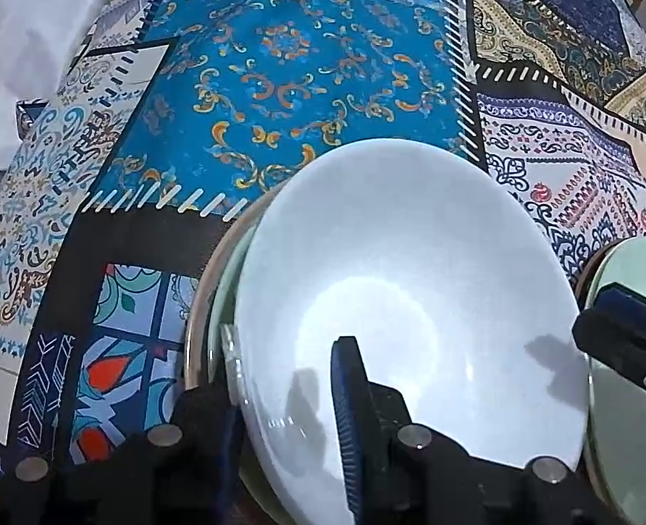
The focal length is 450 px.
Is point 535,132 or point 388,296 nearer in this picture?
point 388,296

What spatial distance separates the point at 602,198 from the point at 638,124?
166 millimetres

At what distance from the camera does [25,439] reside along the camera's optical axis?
0.153 metres

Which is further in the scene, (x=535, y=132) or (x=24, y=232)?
(x=535, y=132)

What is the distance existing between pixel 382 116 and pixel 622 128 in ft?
0.815

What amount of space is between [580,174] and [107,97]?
0.319 metres

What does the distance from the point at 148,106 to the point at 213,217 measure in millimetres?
91

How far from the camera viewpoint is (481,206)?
0.156 meters

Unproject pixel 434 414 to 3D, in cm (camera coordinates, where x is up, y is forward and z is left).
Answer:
(-5.4, 14.9, -4.0)

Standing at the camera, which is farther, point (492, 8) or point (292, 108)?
point (492, 8)

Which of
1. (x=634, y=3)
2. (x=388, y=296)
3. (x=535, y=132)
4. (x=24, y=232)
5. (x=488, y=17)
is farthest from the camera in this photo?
(x=634, y=3)

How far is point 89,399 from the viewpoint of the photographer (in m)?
0.157

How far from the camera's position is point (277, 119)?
0.221 meters

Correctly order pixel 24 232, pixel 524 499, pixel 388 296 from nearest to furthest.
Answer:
pixel 524 499, pixel 388 296, pixel 24 232

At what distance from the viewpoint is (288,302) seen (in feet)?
0.429

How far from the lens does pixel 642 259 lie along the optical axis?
0.228 metres

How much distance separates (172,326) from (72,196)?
0.350 ft

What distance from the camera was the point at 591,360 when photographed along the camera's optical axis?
158 mm

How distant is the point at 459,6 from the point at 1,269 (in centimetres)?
38.1

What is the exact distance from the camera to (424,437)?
79mm

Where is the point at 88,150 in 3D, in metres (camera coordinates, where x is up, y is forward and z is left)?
(0.066, 0.233, 0.139)

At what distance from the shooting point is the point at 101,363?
0.532 ft

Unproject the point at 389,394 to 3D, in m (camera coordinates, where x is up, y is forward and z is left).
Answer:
(-0.029, 0.096, -0.015)
